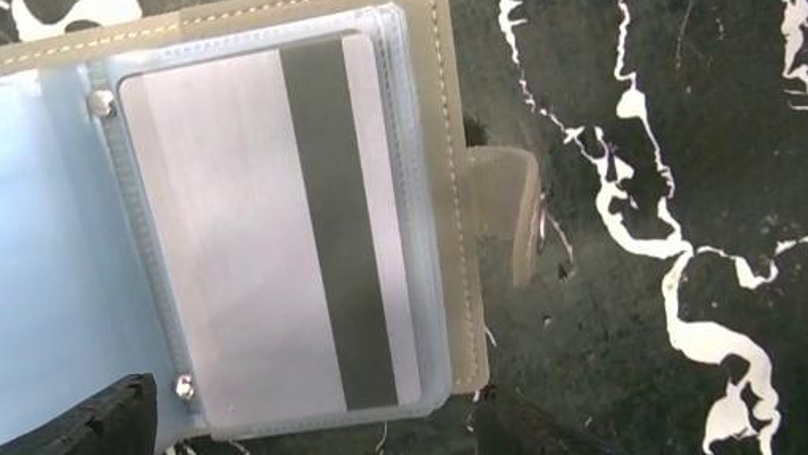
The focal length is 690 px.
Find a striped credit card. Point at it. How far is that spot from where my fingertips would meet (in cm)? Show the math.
Where the fingertips would meet: at (312, 396), depth ~ 14.9 cm
Striped credit card: at (259, 126), depth ~ 14.3 cm
Ahead = object depth - fingertip depth = 14.3 - 14.9 = -0.6 cm
Right of the fingertips ~ -1.1 cm
Down from the fingertips ~ -5.7 cm
Straight-line distance = sqrt(ahead**2 + right**2 + down**2) = sqrt((-0.6)**2 + (-1.1)**2 + (-5.7)**2) = 5.8 cm
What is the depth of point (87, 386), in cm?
16.0
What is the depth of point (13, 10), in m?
0.148
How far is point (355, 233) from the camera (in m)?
0.152
